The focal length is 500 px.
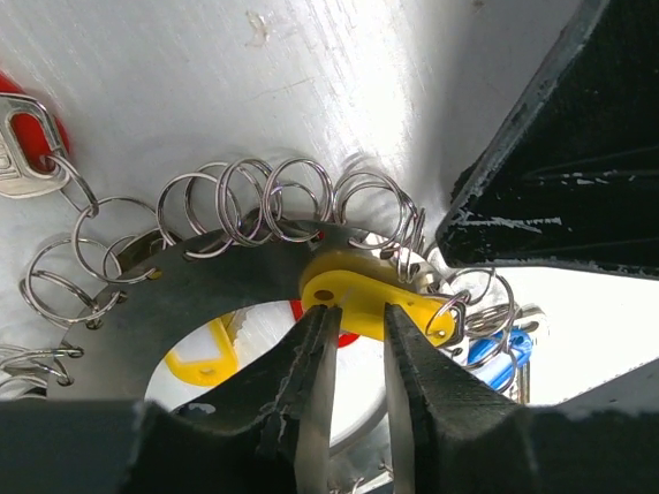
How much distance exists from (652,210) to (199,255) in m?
0.11

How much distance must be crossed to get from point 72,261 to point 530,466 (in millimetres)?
138

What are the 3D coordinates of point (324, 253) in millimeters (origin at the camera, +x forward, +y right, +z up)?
(143, -1, -2)

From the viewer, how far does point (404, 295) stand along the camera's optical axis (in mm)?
143

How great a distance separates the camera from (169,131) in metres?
0.13

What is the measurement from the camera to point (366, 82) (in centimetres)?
12.9

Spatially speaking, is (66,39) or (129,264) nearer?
(66,39)

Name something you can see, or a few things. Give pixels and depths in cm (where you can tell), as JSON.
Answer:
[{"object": "yellow-headed key", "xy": [366, 295], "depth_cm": 14.3}, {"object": "keyring", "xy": [216, 280]}]

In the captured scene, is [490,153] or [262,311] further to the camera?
[262,311]

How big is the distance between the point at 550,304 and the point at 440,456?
6.13 inches

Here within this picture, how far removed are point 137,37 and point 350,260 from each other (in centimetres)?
7.6

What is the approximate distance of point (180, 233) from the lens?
0.460ft

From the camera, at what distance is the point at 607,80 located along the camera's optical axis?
88 mm

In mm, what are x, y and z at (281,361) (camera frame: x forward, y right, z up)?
(98, -9, -22)

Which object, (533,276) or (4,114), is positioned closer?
(4,114)

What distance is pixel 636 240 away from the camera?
0.324 ft

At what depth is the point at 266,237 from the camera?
13.9cm

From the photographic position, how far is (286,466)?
0.05m
